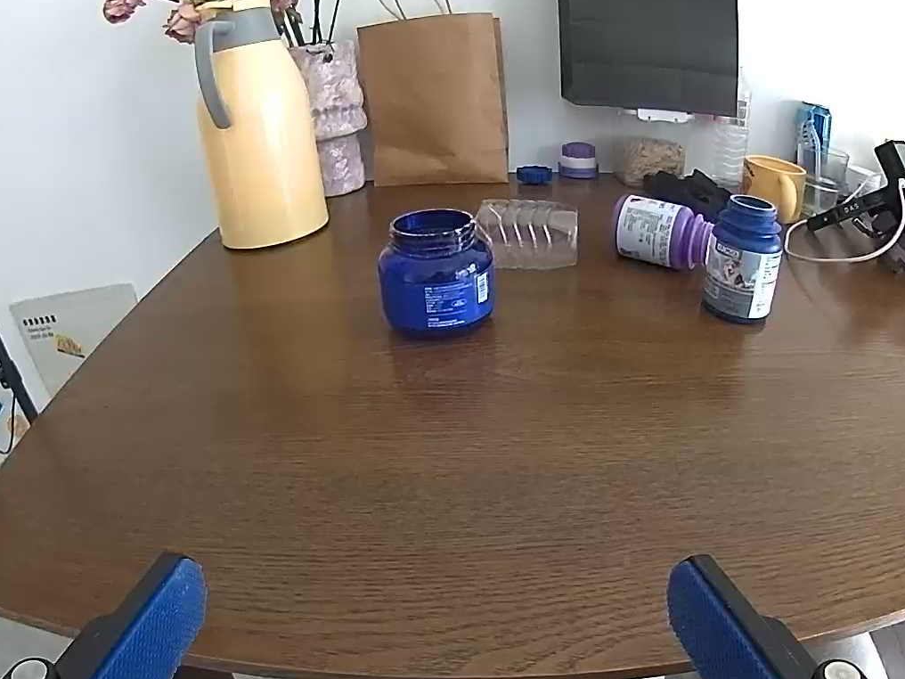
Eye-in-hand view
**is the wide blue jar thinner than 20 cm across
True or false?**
True.

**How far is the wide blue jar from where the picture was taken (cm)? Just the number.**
38.2

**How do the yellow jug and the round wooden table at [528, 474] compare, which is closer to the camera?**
round wooden table

